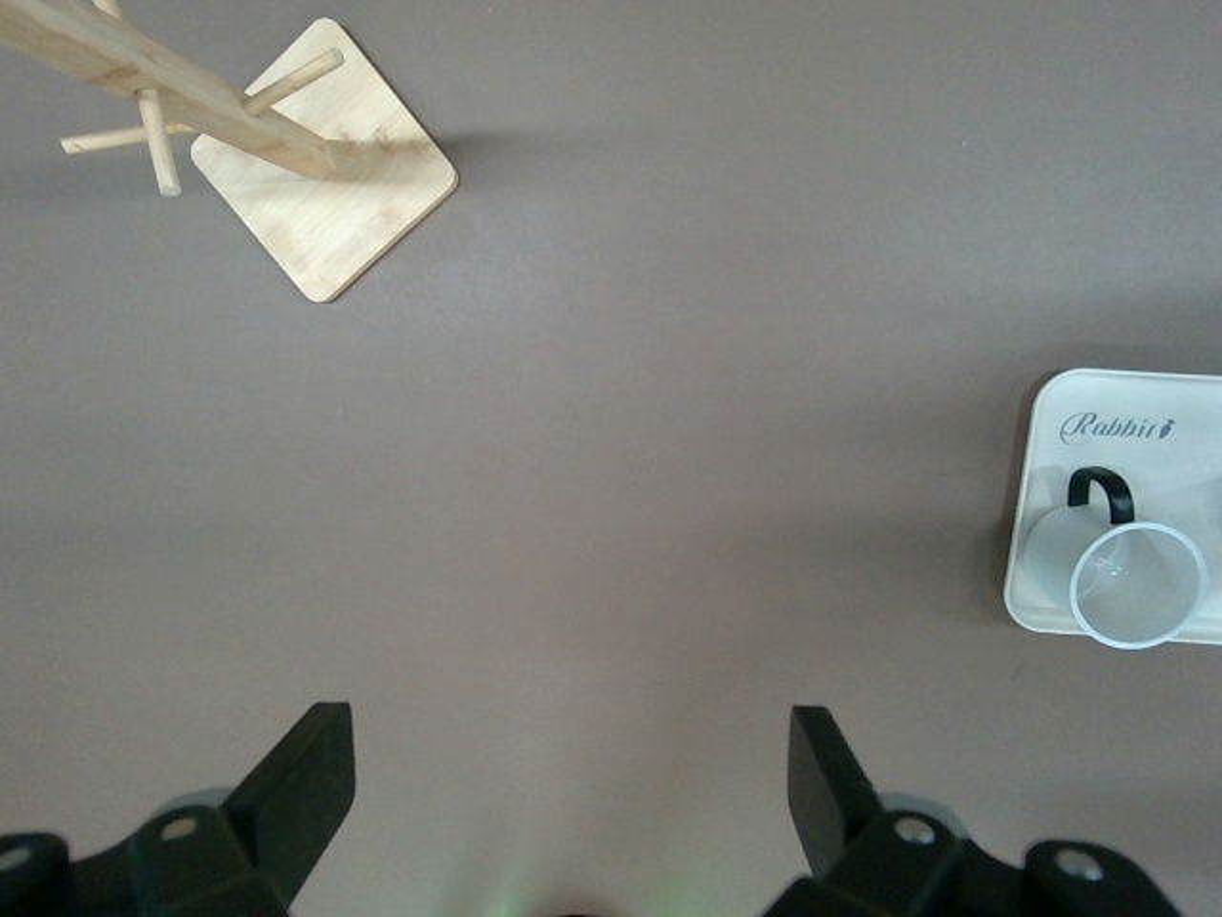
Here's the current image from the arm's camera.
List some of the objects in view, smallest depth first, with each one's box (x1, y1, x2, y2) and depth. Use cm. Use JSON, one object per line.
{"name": "wooden mug rack", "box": [0, 0, 458, 302], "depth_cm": 55.3}
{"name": "white mug", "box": [1025, 466, 1209, 650], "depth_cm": 57.8}
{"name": "white tray", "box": [1004, 369, 1222, 644], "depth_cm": 59.0}

